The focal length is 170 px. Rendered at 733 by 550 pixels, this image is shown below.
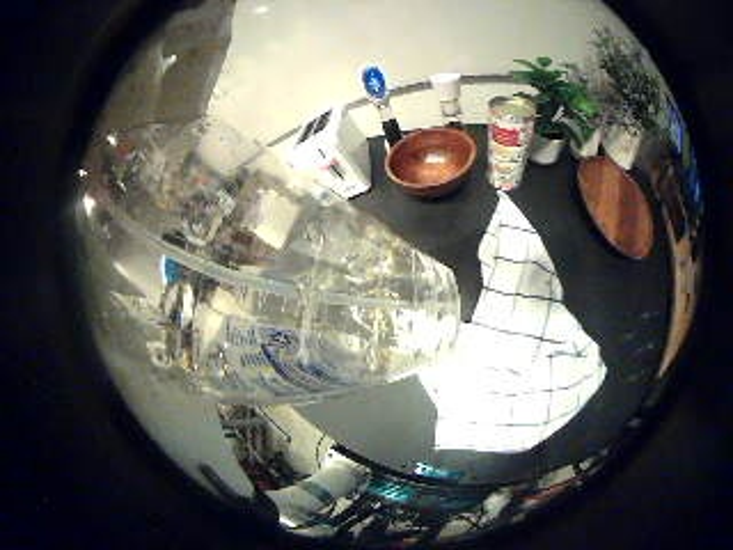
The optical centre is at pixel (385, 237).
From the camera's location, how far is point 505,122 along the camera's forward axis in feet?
0.661

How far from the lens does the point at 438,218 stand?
35.2 centimetres

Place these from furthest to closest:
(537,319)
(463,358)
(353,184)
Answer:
(353,184) → (463,358) → (537,319)

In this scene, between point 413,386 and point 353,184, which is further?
point 353,184

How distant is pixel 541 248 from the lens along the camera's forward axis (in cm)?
22.2

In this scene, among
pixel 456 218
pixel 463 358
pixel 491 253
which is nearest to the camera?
pixel 463 358

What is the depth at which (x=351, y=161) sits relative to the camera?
1.281 feet

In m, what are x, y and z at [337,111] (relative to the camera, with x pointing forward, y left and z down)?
(0.405, 0.146, -0.340)

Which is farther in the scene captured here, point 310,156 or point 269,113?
point 269,113

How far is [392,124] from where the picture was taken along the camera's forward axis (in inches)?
14.25

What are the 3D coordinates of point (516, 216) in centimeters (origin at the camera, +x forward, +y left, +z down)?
(25.8, -22.4, -2.8)

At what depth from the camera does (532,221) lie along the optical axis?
0.274m

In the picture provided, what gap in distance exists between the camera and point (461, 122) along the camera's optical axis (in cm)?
35.2

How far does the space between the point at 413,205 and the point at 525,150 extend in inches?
10.15

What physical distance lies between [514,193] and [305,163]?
1.577ft

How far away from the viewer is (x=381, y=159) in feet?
1.703

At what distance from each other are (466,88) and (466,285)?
0.518 m

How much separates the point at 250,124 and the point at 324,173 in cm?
82.8

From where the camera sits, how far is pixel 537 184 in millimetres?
300

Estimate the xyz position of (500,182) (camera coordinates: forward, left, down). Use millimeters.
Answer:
(309, -230, -104)

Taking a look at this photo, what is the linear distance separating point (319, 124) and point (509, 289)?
0.603 m

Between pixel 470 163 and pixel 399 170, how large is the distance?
160 millimetres

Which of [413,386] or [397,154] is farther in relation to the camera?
[397,154]
